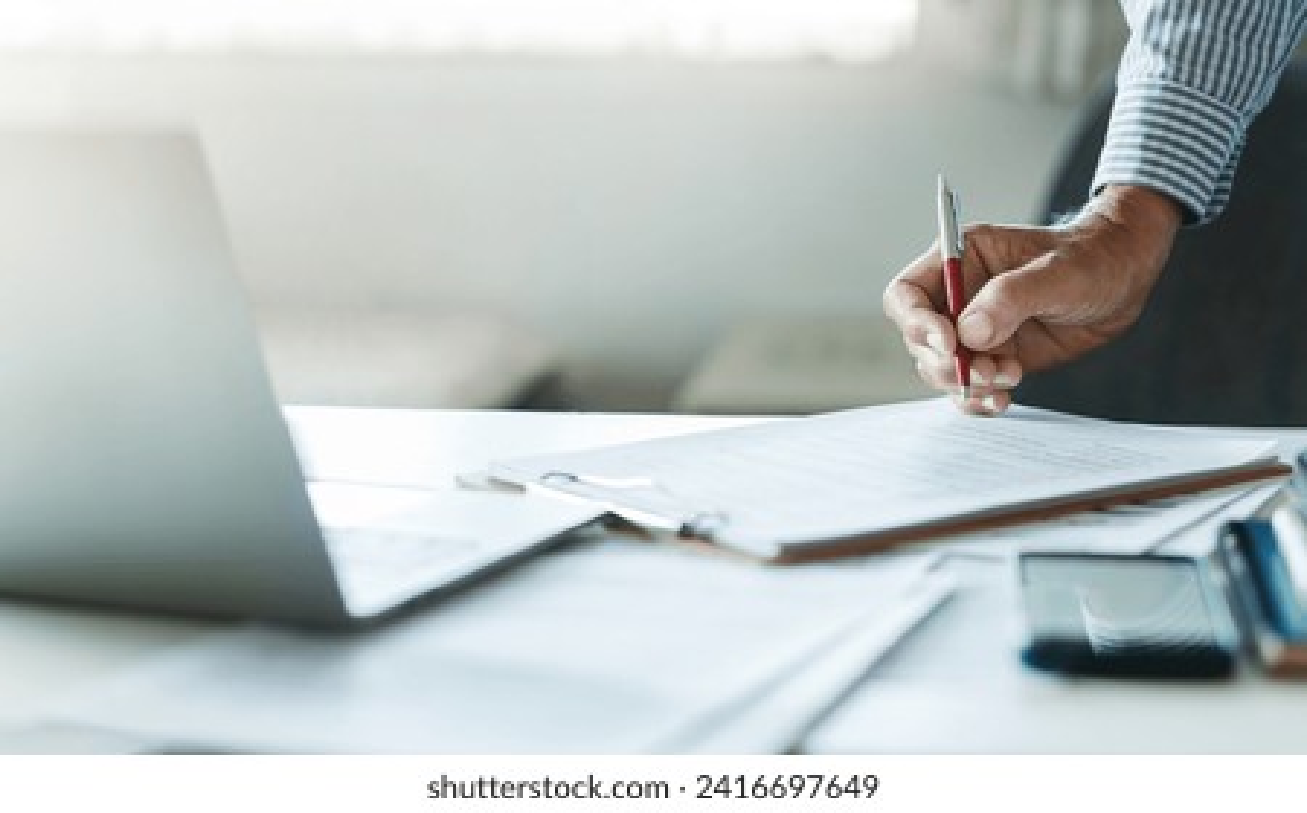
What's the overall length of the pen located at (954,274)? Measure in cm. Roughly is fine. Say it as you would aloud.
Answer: Thirteen centimetres
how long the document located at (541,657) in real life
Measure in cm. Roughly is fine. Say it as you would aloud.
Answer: Thirty-four centimetres
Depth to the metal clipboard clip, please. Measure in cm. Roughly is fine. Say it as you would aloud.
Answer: One hundred thirteen centimetres
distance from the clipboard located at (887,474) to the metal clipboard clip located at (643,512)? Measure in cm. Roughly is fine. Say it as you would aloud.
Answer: Thirteen centimetres
